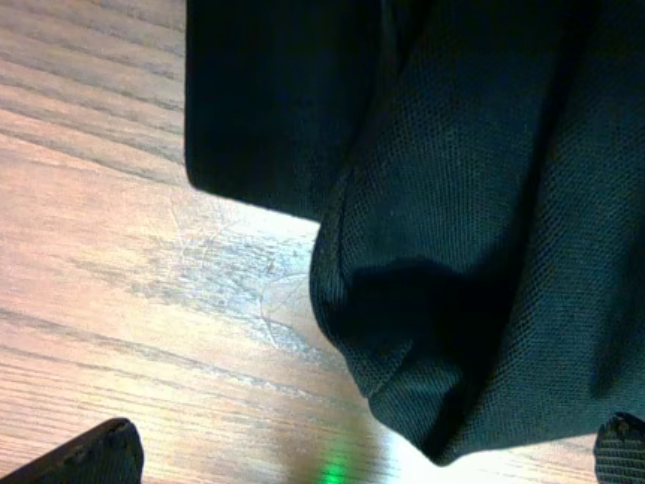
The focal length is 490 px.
The lateral correction needed for the dark fabric near 579,192 is to the right.
Viewed through the wrist-mounted camera, the dark fabric near 579,192 is displaced vertically from the gripper's boresight by 40mm up.
Along the tool axis, the dark fabric near 579,192 sits beyond the tool tip by 36mm.
